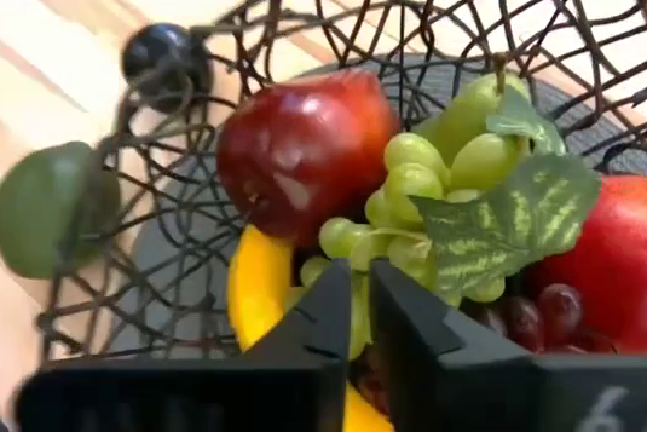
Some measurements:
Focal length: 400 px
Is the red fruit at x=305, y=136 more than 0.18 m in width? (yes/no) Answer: No.
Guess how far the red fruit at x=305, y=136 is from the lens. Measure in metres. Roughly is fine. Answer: 0.14 m.
